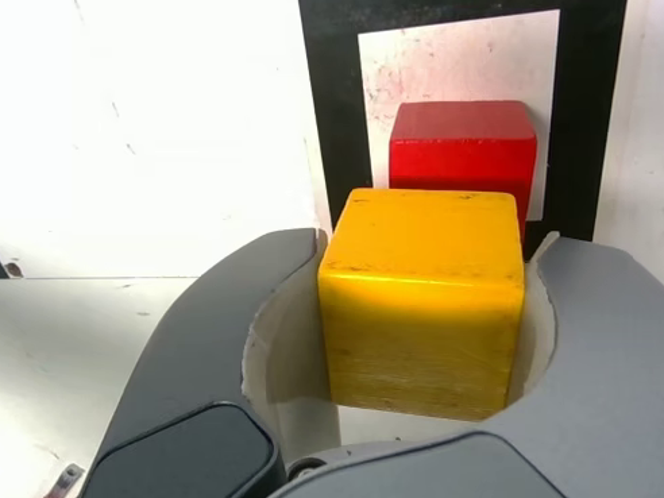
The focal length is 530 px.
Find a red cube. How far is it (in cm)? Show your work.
Position in the image: (463, 154)
Edge pixels: (389, 143), (535, 169)
Apparent size = sqrt((535 - 389)**2 + (169 - 143)**2) = 148 px
Physical size ~ 4.0 cm
Distance = focal length * physical size / apparent size = 530 * 4.0 / 148 = 14.3 cm
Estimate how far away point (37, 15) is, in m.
0.19
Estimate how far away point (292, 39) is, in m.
0.17
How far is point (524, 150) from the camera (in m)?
0.14
